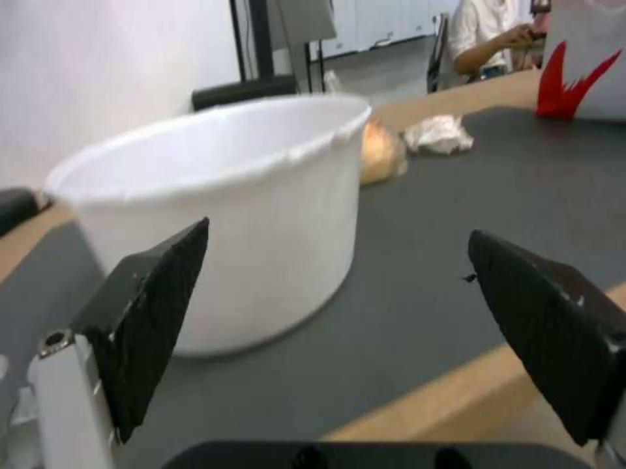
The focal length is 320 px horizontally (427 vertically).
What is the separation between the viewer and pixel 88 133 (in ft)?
2.048

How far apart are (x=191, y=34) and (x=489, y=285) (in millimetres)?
694

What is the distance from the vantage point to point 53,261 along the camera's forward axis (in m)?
0.362

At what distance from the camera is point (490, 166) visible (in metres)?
0.399

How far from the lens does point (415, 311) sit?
214mm

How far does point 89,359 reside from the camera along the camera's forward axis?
6.8 centimetres

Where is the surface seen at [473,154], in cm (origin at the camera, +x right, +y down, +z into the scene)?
(22.5, -8.6, 44.3)

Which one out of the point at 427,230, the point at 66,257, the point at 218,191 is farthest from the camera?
the point at 66,257

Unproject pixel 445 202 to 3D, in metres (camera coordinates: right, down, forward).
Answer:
(0.141, -0.026, 0.337)

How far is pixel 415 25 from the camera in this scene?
301.9 cm

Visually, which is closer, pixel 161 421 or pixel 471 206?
pixel 161 421

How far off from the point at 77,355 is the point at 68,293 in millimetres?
297

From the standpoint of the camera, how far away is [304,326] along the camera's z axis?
216 millimetres

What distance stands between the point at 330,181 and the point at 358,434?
0.106 metres

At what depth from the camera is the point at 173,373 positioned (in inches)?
7.85

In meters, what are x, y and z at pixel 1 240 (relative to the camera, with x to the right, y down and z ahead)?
(-0.448, 0.005, 0.451)

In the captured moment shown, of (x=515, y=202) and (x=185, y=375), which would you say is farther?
(x=515, y=202)

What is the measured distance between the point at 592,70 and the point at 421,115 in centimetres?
29.1

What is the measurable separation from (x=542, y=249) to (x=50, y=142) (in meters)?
0.791

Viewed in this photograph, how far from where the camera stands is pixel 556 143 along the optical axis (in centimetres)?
42.7

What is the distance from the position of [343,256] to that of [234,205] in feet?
0.326

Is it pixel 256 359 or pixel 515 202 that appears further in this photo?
pixel 515 202

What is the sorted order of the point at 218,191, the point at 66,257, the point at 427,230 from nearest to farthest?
the point at 218,191, the point at 427,230, the point at 66,257
